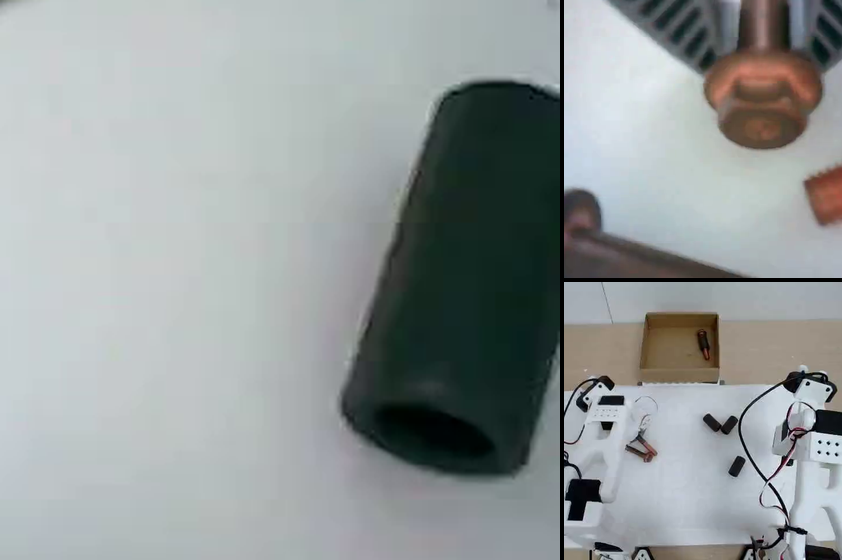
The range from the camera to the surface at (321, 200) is 27.9 cm.
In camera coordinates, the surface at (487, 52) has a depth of 29.8 cm.
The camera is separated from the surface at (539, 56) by 30.2 cm.
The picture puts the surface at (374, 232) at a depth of 28.3 cm.
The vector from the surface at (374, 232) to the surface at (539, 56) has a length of 7.4 cm.
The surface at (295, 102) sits 28.0 cm from the camera.
